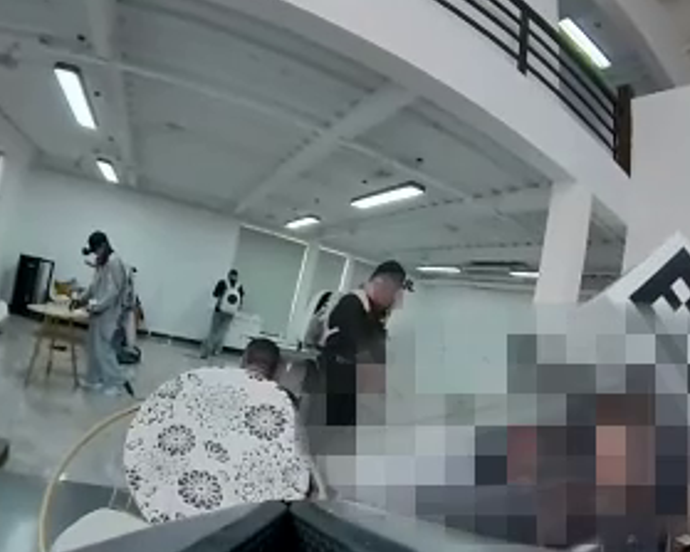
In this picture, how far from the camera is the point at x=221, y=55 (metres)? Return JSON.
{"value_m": 2.348}
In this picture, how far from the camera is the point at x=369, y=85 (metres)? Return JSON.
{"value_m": 2.482}
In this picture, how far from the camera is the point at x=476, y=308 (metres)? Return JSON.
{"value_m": 5.204}
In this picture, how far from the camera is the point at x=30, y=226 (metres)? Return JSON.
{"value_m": 3.907}
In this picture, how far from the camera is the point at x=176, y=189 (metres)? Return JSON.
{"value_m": 4.535}
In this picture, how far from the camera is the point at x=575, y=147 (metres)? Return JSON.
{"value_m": 2.551}
